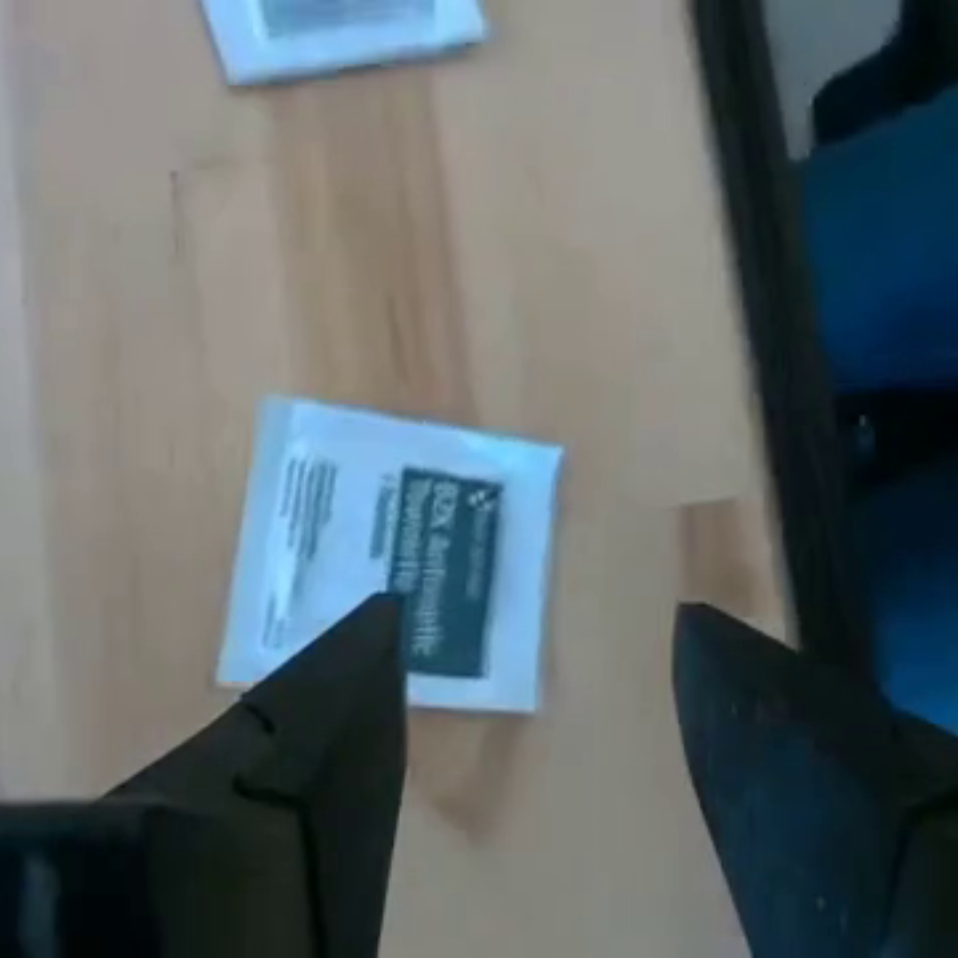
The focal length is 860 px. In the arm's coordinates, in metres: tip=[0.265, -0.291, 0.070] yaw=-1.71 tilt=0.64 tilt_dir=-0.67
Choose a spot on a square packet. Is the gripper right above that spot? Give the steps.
Square packet: at (392, 549)
Where the gripper would land: (427, 642)
Offset right in the picture ≈ -0.006 m
Offset up in the picture ≈ 0.017 m
Picture right, in the arm's axes = (cos(yaw), sin(yaw)) = (cos(-1.71), sin(-1.71)) = (-0.139, -0.990)
Picture up, in the arm's axes = (-sin(yaw), cos(yaw)) = (0.990, -0.139)
Move = offset right · picture right + offset up · picture up = -0.006 · (-0.139, -0.990) + 0.017 · (0.990, -0.139) = (0.018, 0.004) m
Target = tip + move = (0.265, -0.291) + (0.018, 0.004) = (0.283, -0.287) m
Length of the move = √(0.018² + 0.004²) = 0.018 m
Lined up (within 0.02 m)? 0.018 < 0.02, so yes
